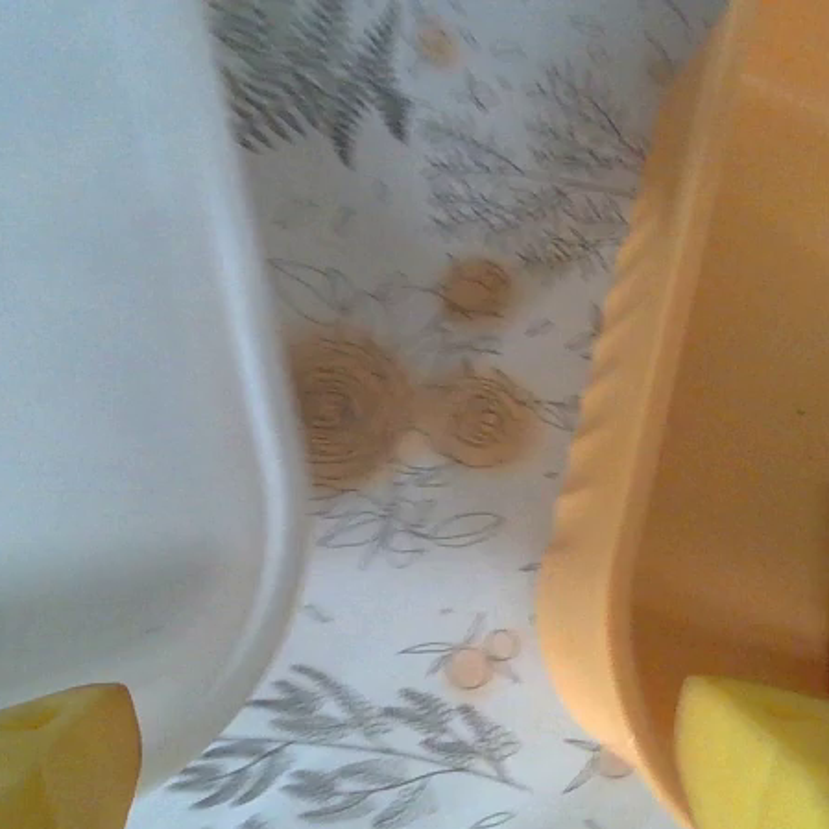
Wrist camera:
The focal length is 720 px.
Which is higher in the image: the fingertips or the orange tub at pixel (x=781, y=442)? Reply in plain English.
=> The orange tub at pixel (x=781, y=442) is higher in the image.
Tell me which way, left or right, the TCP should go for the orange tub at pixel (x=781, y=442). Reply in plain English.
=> To bring the tool in line with the orange tub at pixel (x=781, y=442), nudge it right.
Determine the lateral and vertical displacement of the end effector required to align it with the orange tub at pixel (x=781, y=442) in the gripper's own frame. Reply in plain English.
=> The sideways and vertical offset from the gripper's axis to the orange tub at pixel (x=781, y=442) is 11.8 centimetres right and 2.1 centimetres down.
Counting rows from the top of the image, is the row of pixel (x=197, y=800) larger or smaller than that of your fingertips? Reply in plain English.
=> The row number is larger for pixel (x=197, y=800).
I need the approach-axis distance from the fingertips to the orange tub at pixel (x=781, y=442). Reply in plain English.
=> The gripper's remaining advance to be level with the orange tub at pixel (x=781, y=442) is 12.9 centimetres.
